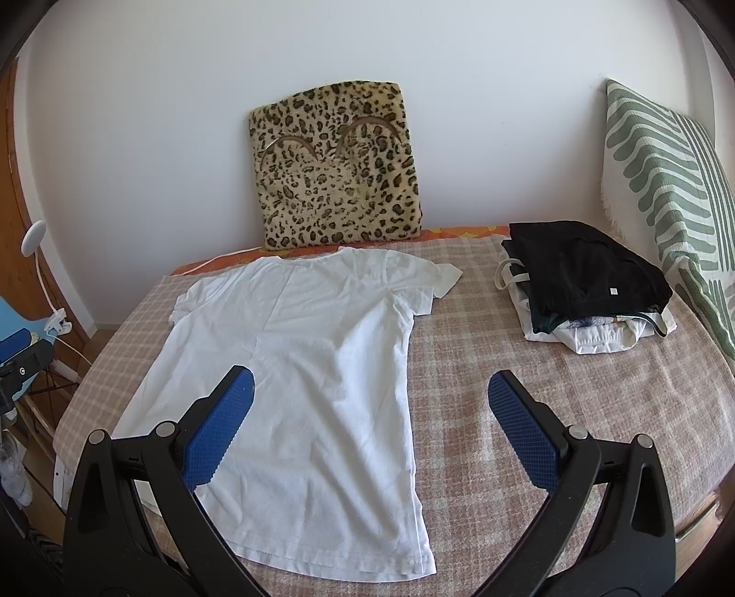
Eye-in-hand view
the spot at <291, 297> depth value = 45.1 centimeters.
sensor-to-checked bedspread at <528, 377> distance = 25.5 centimeters.
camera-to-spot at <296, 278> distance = 50.5 centimeters.
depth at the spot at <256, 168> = 58.7 centimeters.
